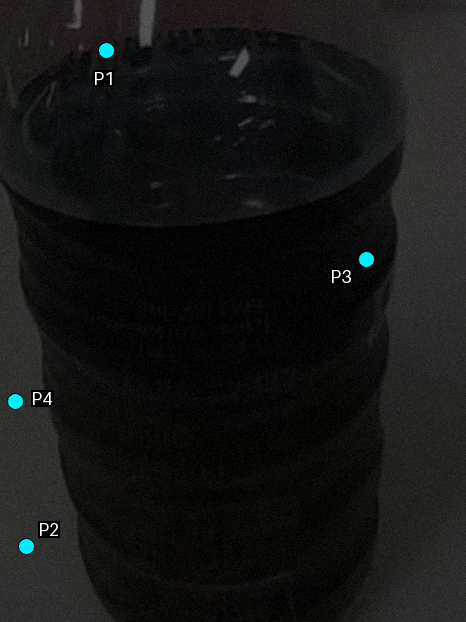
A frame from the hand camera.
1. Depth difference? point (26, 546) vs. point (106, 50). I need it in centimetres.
That's about 10.5cm.
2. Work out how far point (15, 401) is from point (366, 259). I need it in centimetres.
The distance is about 15.0cm.
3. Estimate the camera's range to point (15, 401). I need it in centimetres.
It's 26.8cm away.
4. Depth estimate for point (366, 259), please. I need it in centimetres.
Close to 14.9cm.
